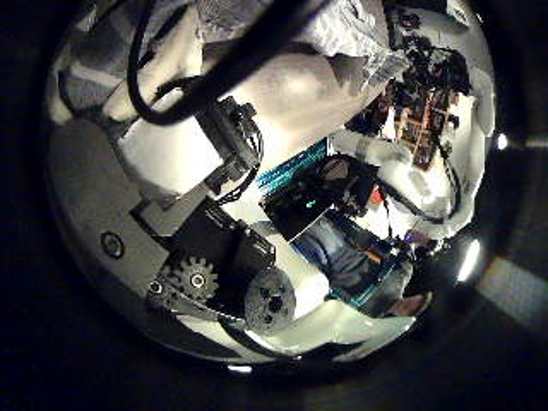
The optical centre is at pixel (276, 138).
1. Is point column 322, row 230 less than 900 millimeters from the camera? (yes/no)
Yes
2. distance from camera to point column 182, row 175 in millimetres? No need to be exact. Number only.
171
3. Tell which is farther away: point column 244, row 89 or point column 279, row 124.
point column 279, row 124
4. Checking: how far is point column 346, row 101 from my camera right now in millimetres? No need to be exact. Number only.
363
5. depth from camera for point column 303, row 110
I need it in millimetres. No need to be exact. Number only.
271
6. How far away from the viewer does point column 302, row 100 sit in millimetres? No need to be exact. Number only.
260
